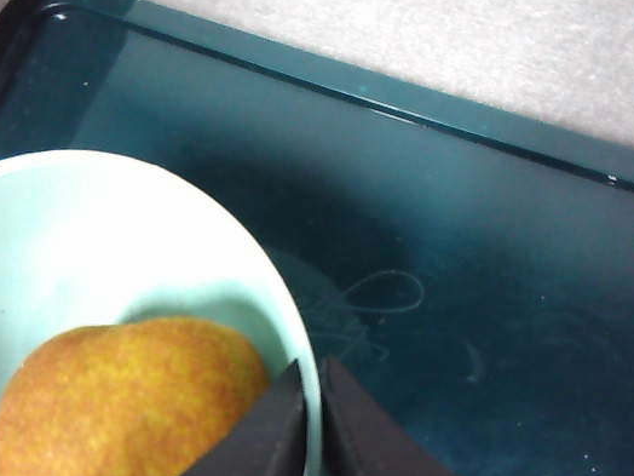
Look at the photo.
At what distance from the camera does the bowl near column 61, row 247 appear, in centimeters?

Around 14.5 cm.

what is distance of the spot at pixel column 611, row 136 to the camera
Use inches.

6.4 in or so.

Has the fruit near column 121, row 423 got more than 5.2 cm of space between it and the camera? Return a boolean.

true

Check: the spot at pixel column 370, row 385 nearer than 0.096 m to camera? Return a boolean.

false

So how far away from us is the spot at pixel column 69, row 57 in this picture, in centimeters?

19.7 cm.

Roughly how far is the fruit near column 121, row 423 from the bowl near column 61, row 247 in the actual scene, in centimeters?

It's about 5.5 cm.

